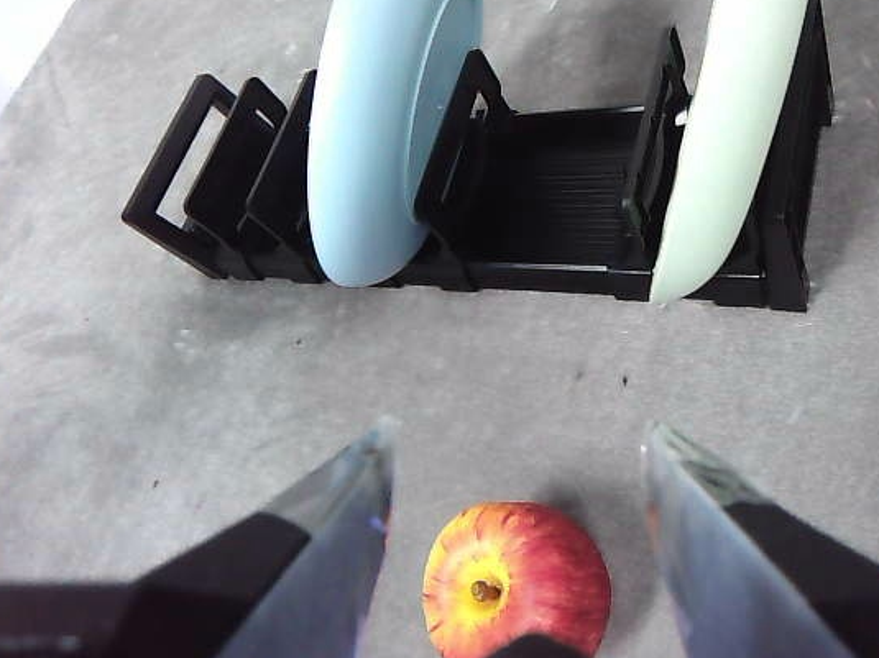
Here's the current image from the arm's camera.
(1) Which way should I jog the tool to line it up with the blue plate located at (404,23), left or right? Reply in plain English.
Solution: Left, that's it.
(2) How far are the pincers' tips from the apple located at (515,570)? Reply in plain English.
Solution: The fingertips are 16 centimeters from the apple located at (515,570).
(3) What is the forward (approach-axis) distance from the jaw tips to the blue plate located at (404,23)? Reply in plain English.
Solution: 19 centimeters from the fingertips.
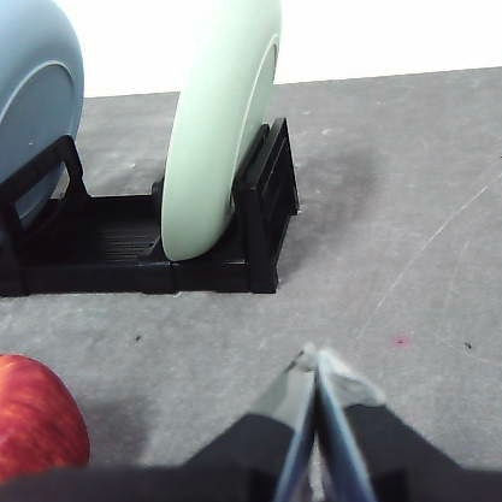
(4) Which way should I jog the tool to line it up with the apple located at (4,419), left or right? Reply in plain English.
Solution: Left, that's it.
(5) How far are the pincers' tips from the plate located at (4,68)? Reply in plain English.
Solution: The fingertips are 29 centimeters from the plate located at (4,68).
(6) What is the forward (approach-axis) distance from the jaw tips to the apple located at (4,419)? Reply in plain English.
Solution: 5 centimeters from the fingertips.
